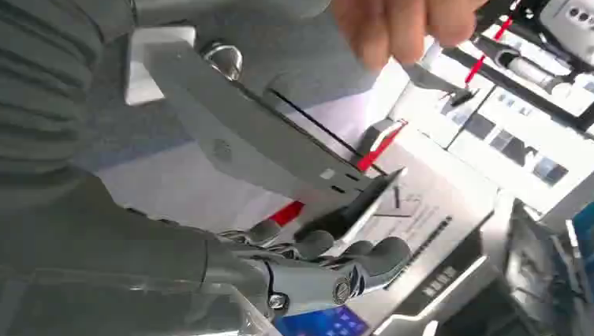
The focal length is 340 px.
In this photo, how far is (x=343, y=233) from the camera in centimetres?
87.9

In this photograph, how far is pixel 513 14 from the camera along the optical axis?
1624mm

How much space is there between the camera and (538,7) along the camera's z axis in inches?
59.36

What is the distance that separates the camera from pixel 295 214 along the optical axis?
109.1 cm
